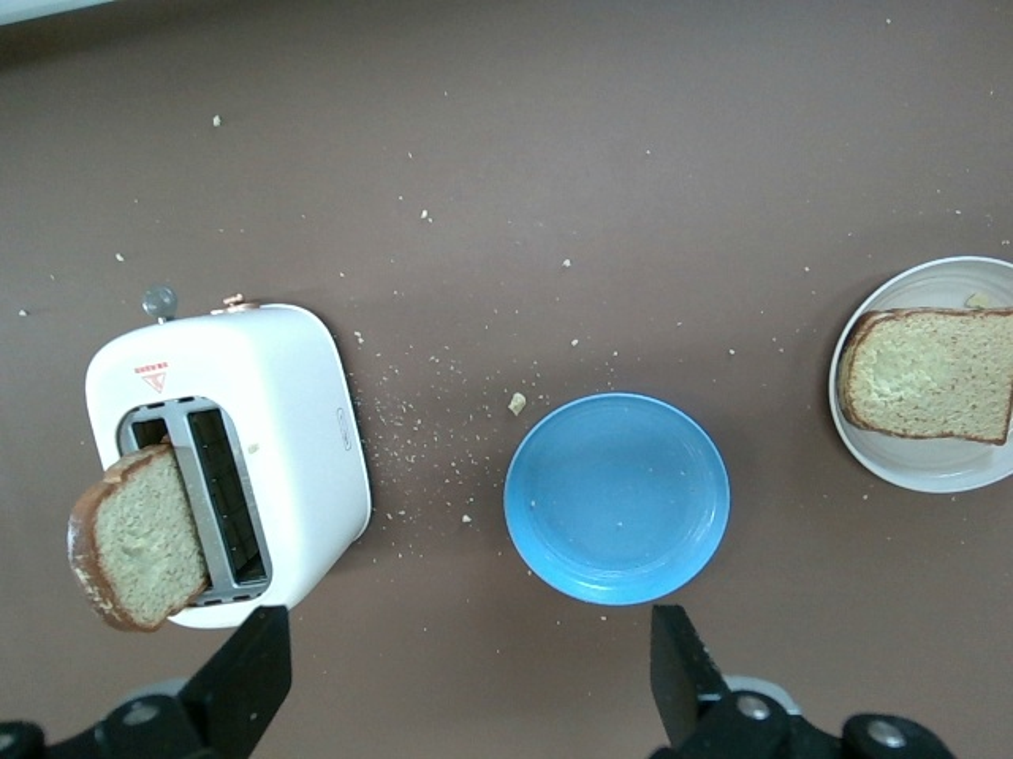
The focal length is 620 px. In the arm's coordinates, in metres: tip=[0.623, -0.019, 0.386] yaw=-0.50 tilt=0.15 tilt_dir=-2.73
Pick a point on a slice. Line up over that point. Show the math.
Slice: at (135, 554)
Spot straight below the gripper: (540, 366)
Gap right in the image ≈ -0.247 m
Gap up in the image ≈ -0.084 m
Image right, in the arm's axes = (cos(yaw), sin(yaw)) = (cos(-0.50), sin(-0.50)) = (0.878, -0.479)
Image up, in the arm's axes = (-sin(yaw), cos(yaw)) = (0.479, 0.878)
Move = gap right * image right + gap up * image up = -0.247 * (0.878, -0.479) + (-0.084) * (0.479, 0.878) = (-0.257, 0.045) m
New position = tip + move = (0.623, -0.019) + (-0.257, 0.045) = (0.366, 0.026) m
Distance to move = sqrt((-0.257)^2 + 0.045^2) = 0.261 m
Already lined up (within 0.02 m)? 0.261 >= 0.02, so no
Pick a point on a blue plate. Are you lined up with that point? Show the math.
Blue plate: at (618, 497)
Spot straight below the gripper: (540, 366)
Gap right in the image ≈ 0.070 m
Gap up in the image ≈ -0.119 m
Image right, in the arm's axes = (cos(yaw), sin(yaw)) = (cos(-0.50), sin(-0.50)) = (0.878, -0.479)
Image up, in the arm's axes = (-sin(yaw), cos(yaw)) = (0.479, 0.878)
Move = gap right * image right + gap up * image up = 0.070 * (0.878, -0.479) + (-0.119) * (0.479, 0.878) = (0.004, -0.138) m
New position = tip + move = (0.623, -0.019) + (0.004, -0.138) = (0.627, -0.157) m
Distance to move = sqrt(0.004^2 + (-0.138)^2) = 0.138 m
Lined up (within 0.02 m)? 0.138 >= 0.02, so no
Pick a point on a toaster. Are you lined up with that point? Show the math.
Toaster: at (241, 383)
Spot straight below the gripper: (540, 366)
Gap right in the image ≈ -0.192 m
Gap up in the image ≈ 0.017 m (measured in the arm's xy plane; from this camera angle, the point appears below the landing spot)
Image right, in the arm's axes = (cos(yaw), sin(yaw)) = (cos(-0.50), sin(-0.50)) = (0.878, -0.479)
Image up, in the arm's axes = (-sin(yaw), cos(yaw)) = (0.479, 0.878)
Move = gap right * image right + gap up * image up = -0.192 * (0.878, -0.479) + 0.017 * (0.479, 0.878) = (-0.160, 0.107) m
New position = tip + move = (0.623, -0.019) + (-0.160, 0.107) = (0.463, 0.088) m
Distance to move = sqrt((-0.160)^2 + 0.107^2) = 0.192 m
Lined up (within 0.02 m)? 0.192 >= 0.02, so no
